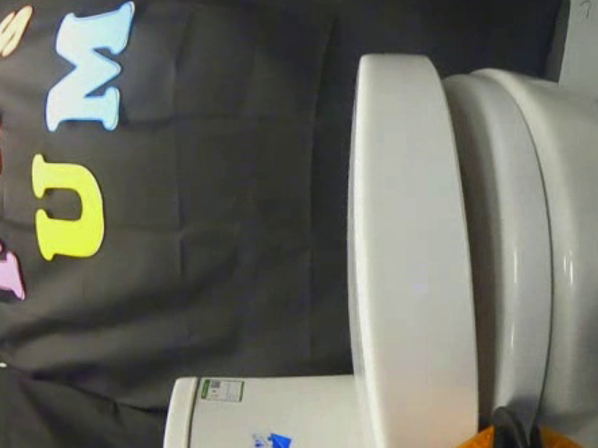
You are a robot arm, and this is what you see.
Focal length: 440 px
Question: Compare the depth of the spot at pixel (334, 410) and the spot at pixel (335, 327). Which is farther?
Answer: the spot at pixel (335, 327)

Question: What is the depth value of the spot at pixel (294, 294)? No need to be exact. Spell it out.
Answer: one hundred twenty-two centimetres

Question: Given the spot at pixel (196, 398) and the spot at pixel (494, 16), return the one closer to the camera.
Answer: the spot at pixel (196, 398)

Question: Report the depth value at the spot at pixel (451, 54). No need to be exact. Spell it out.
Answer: ninety-four centimetres

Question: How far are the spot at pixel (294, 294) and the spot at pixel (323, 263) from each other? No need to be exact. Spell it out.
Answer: fourteen centimetres

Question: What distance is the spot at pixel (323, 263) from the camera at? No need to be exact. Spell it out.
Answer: one hundred seventeen centimetres

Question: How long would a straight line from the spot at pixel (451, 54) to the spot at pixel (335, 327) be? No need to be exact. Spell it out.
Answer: eighty-eight centimetres

